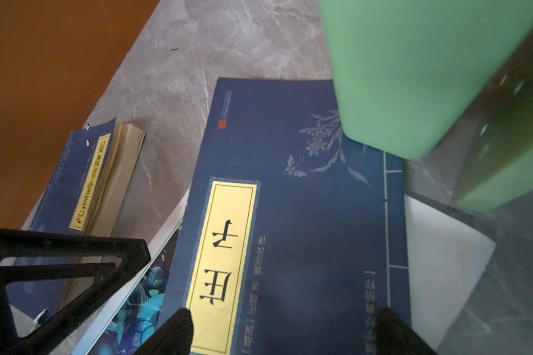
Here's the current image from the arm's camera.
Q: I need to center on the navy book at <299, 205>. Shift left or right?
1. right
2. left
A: 1
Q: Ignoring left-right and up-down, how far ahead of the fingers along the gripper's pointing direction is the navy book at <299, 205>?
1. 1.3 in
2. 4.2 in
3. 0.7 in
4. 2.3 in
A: 4
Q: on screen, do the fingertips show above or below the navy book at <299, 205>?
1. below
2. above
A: 1
